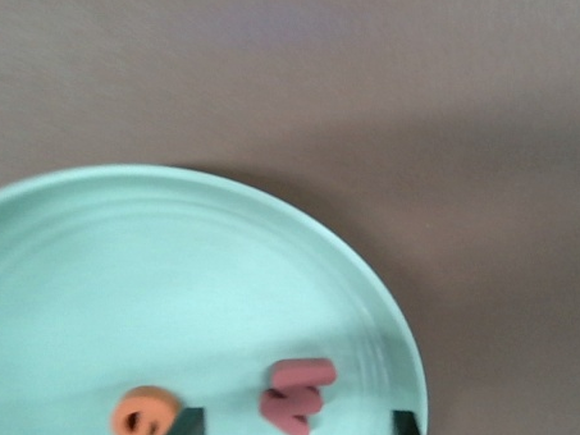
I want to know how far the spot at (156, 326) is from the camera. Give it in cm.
18.9 centimetres
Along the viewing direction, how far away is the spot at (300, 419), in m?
0.196 metres
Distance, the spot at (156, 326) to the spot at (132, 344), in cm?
1.2 centimetres
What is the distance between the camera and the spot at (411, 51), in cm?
17.3 centimetres
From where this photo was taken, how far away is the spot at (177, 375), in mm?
195 millimetres
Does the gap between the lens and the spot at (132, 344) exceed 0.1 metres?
yes
